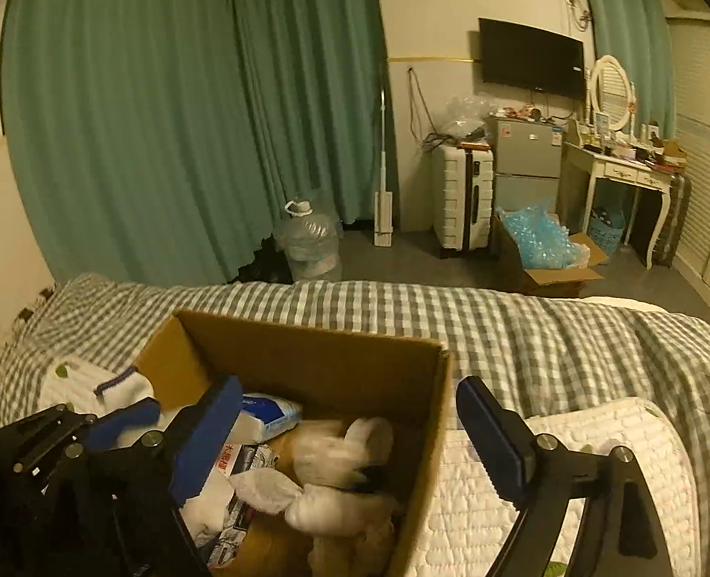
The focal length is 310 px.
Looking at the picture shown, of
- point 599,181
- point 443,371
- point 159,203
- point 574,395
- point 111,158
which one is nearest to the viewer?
point 443,371

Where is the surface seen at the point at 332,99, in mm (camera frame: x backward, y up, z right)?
(-1623, 1167, -136)

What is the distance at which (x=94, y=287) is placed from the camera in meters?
0.500

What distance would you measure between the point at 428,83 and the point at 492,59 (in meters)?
0.435

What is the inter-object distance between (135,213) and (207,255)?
501mm

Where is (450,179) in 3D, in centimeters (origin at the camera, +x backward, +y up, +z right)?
(-140.1, 54.1, 47.5)

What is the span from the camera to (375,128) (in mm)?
1735

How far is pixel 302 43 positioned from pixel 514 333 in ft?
6.515

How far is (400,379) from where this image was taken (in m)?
0.190

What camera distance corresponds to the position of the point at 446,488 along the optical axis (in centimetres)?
19.3

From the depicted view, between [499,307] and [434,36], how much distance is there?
179.9 cm

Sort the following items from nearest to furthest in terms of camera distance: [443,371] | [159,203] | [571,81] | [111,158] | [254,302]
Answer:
1. [443,371]
2. [254,302]
3. [111,158]
4. [159,203]
5. [571,81]

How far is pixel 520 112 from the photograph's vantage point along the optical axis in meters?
1.321

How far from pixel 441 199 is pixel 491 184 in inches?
11.42

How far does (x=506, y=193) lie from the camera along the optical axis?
55.21 inches

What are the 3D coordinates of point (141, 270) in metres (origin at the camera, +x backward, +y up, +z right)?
(-0.967, 0.071, -0.820)

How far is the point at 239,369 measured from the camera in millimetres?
245

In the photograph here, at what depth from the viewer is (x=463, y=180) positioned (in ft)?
4.584

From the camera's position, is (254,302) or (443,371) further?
(254,302)

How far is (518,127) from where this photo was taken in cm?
121.8

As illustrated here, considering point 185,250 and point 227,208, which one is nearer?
point 185,250

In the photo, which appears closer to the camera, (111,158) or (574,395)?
(574,395)

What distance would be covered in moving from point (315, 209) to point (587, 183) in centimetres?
155.9
